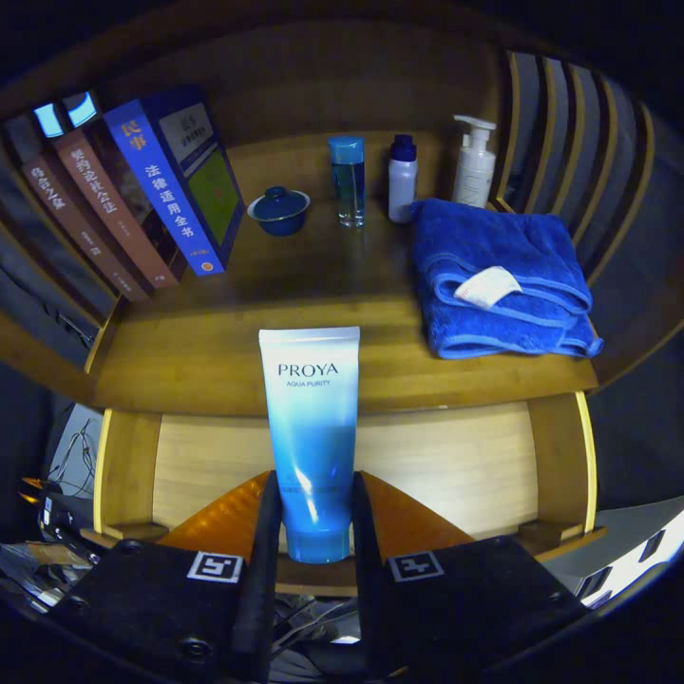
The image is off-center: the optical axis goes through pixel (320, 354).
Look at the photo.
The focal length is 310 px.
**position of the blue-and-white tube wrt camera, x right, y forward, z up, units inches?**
(-0.1, 4.5, -1.2)

